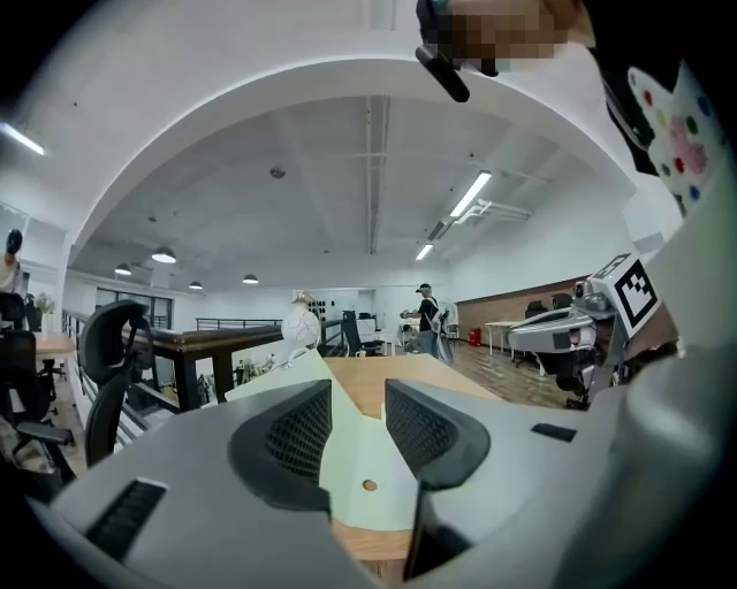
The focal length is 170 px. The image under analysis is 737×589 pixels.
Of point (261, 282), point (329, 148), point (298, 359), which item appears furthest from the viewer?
point (261, 282)

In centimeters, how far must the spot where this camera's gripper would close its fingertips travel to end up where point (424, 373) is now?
84.9

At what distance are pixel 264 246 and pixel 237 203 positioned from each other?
2.120 metres

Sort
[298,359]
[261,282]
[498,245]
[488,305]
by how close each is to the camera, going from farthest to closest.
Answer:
1. [261,282]
2. [488,305]
3. [498,245]
4. [298,359]

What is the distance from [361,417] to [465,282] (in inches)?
221.14

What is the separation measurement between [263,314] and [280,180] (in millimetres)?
4332

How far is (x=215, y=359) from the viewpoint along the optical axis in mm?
432

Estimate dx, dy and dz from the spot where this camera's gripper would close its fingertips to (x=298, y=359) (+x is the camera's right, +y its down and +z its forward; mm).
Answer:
(-166, 100, 272)

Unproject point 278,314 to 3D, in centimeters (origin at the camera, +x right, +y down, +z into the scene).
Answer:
(-292.7, 66.3, 542.7)

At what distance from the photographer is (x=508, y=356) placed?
3.113 metres

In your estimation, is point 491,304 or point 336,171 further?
point 491,304

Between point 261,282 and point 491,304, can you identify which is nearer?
point 491,304

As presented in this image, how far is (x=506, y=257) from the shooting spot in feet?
10.871

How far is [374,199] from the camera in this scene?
333.7 cm

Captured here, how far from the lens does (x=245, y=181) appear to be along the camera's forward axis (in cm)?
245.6

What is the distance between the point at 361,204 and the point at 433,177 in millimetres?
1605

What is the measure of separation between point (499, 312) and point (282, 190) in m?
5.604

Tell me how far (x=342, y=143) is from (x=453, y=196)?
7.790 ft

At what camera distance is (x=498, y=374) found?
2.321 meters

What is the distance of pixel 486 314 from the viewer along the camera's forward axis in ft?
13.828

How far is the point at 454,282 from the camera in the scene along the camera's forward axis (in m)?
5.738

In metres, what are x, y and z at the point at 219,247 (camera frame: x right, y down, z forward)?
(-4.689, -1.510, 4.502)

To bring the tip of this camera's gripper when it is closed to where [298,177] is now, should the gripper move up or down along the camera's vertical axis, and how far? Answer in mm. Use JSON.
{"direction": "up", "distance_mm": 2152}

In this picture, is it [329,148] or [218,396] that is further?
[329,148]

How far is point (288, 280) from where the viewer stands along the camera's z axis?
5.606 m

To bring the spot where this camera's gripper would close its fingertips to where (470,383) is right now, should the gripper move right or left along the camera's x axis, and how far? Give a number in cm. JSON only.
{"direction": "right", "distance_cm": 43.2}

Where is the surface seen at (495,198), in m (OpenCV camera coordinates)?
(2.568, -1.913, 2.704)
